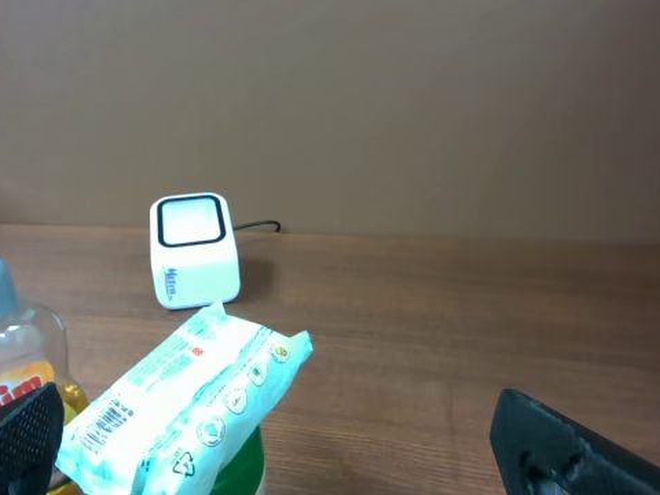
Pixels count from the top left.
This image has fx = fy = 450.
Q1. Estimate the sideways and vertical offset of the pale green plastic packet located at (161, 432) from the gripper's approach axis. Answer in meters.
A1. left by 0.048 m, down by 0.076 m

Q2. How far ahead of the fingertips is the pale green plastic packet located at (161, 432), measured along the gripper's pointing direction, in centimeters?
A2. approx. 6.4 cm

